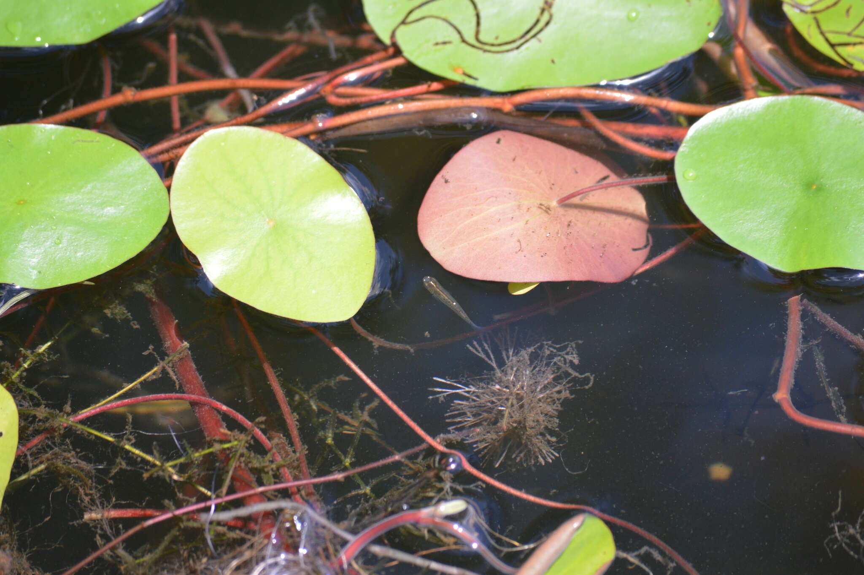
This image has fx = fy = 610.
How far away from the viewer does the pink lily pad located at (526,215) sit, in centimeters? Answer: Around 17.5 centimeters.
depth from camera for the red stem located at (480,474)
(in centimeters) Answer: About 16.3 centimeters from the camera.
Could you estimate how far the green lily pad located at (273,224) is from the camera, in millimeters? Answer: 164 millimeters.
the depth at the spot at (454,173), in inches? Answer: Close to 7.1 inches.
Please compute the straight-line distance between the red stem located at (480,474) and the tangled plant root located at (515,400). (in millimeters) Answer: roughly 22 millimeters
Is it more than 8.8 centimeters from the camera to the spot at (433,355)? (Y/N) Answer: Y.
